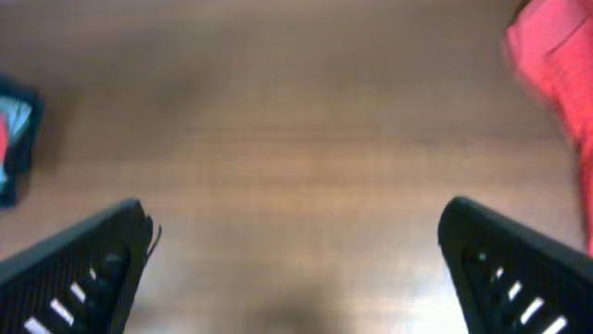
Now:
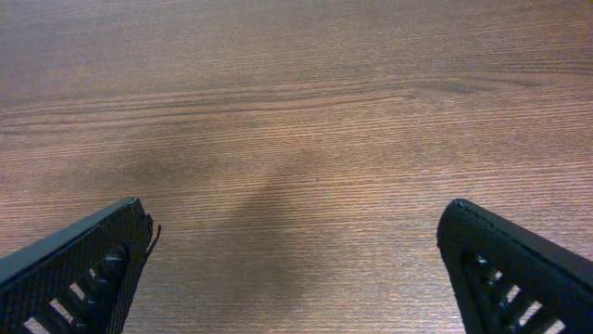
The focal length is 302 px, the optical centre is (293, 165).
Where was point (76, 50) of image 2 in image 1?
[194, 100]
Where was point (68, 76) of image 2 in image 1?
[196, 123]
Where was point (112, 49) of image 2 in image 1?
[218, 102]
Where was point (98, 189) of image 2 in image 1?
[236, 207]
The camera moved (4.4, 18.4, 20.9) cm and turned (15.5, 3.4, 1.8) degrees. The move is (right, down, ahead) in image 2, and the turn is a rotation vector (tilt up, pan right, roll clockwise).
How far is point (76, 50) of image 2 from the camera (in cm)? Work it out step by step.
In image 1: (194, 100)
Lens distortion: small
Corrected for the turn = (194, 100) rotated by (-15.5, -3.4, -1.8) degrees = (175, 186)
Parallax in y = 186 - 50 = 136 px
Pixels from centre = 186 - 165 = 21 px
Depth = (focal length * move down - pixels from centre * move ahead) / parallax = (302 * 18.4 - 21 * 20.9) / 136 = (5556.8 - 438.9) / 136 = 5117.9 / 136 = 37.6 cm
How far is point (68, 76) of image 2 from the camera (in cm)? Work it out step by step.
In image 1: (196, 123)
Lens distortion: small
Corrected for the turn = (196, 123) rotated by (-15.5, -3.4, -1.8) degrees = (176, 209)
Parallax in y = 209 - 76 = 133 px
Pixels from centre = 209 - 165 = 44 px
Depth = (focal length * move down - pixels from centre * move ahead) / parallax = (302 * 18.4 - 44 * 20.9) / 133 = (5556.8 - 919.6) / 133 = 4637.2 / 133 = 34.9 cm
